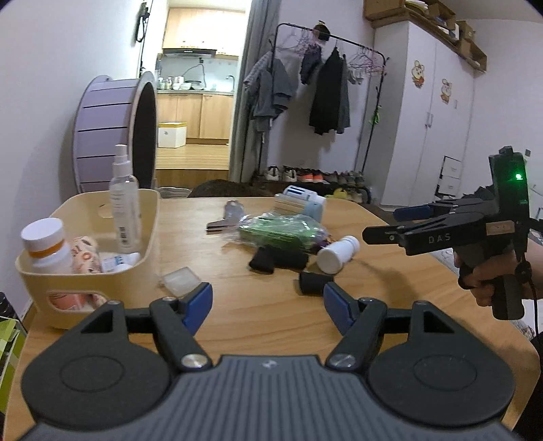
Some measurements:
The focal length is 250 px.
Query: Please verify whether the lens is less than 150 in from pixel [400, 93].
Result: Yes
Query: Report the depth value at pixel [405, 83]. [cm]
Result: Around 164.0 cm
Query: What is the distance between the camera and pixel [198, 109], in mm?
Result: Around 3160 mm
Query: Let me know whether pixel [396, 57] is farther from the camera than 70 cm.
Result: Yes
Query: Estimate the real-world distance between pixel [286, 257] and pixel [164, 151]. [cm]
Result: Around 283.6 cm
